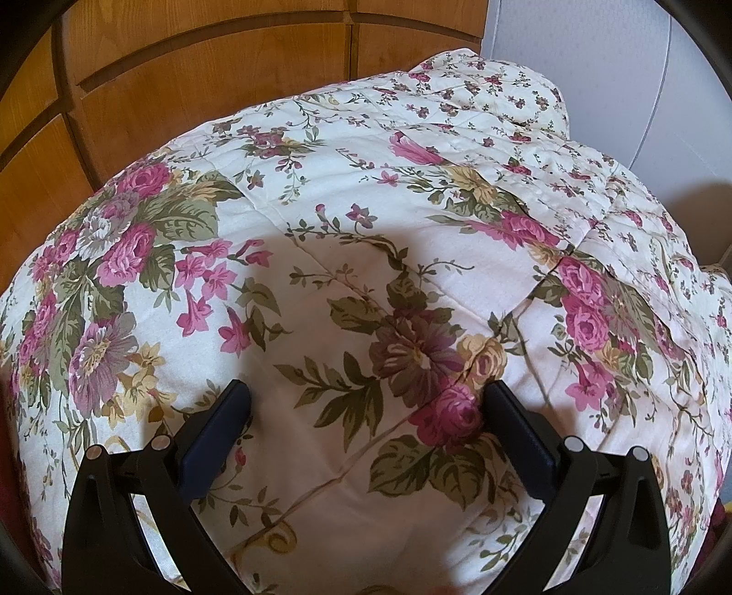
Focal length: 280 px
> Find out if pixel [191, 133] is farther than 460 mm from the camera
no
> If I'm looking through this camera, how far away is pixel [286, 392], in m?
0.096 m
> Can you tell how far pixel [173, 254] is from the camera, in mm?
130 mm
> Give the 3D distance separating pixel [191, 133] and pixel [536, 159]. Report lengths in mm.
373 mm
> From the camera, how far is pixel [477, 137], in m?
0.248 m
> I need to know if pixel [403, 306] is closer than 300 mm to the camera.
yes
